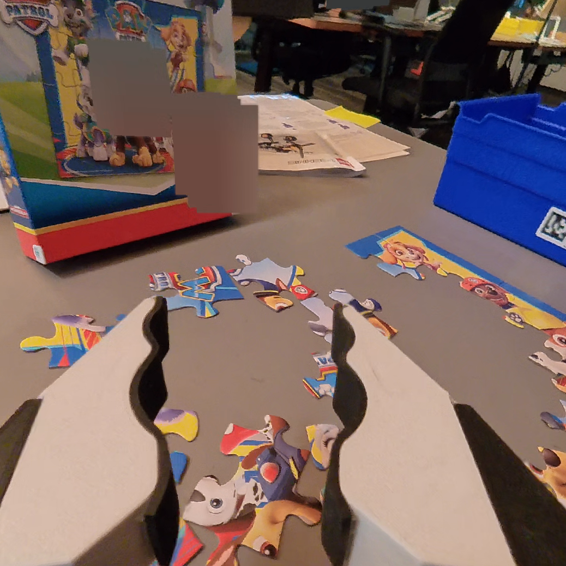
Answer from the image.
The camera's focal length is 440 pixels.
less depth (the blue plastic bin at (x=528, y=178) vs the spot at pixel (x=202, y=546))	the spot at pixel (x=202, y=546)
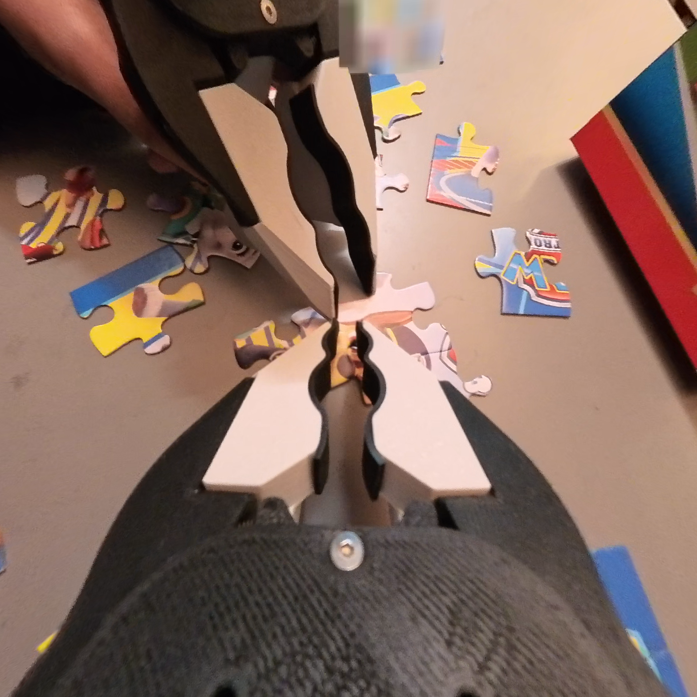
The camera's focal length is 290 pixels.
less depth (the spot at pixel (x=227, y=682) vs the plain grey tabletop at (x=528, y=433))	the spot at pixel (x=227, y=682)
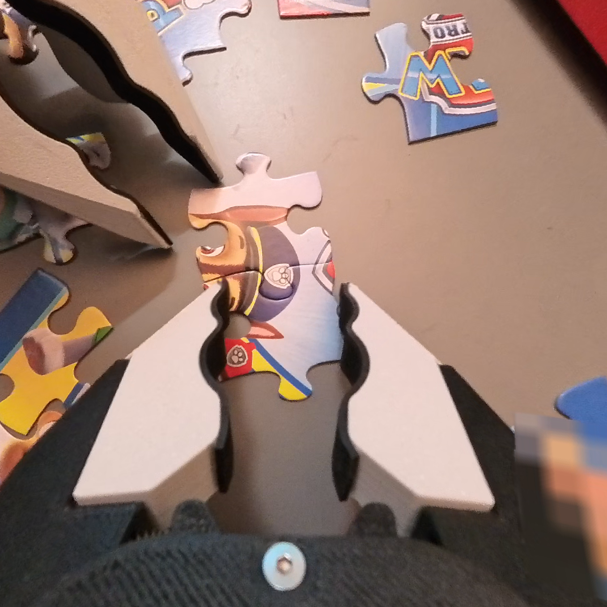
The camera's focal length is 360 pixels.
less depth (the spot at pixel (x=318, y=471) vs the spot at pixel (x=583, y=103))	the spot at pixel (x=318, y=471)
